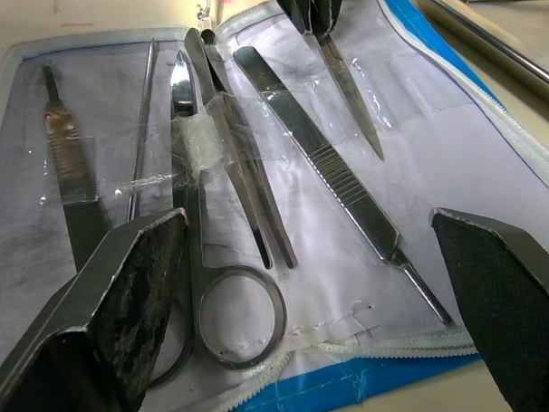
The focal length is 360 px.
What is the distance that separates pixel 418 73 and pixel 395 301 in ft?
0.312

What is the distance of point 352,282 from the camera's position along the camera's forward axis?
95 mm

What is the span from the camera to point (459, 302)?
85 millimetres

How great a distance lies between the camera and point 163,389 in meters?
0.078

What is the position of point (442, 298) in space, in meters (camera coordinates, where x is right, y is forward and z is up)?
(0.044, 0.093, -0.024)

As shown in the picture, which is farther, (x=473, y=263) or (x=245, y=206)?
(x=245, y=206)

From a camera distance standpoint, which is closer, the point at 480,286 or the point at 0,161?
the point at 480,286

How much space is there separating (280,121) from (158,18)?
0.341ft

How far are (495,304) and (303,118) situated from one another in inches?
3.30

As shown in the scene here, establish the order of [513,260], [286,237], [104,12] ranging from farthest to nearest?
[104,12] → [286,237] → [513,260]

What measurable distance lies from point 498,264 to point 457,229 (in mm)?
17

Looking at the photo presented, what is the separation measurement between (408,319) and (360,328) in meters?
0.013

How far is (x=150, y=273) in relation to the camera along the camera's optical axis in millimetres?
78

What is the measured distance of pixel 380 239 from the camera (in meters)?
0.100

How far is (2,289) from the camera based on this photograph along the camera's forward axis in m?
0.087

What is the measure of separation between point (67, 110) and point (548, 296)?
0.484ft

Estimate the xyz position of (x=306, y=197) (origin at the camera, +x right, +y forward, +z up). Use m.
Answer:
(0.010, 0.110, 0.003)

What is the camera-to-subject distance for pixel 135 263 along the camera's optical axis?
0.070m

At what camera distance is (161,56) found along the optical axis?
0.150 metres

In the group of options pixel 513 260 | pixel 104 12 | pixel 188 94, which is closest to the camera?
pixel 513 260

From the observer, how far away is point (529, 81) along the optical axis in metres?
0.142

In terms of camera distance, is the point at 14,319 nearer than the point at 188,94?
Yes

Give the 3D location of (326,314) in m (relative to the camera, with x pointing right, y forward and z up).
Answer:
(0.013, 0.091, -0.028)
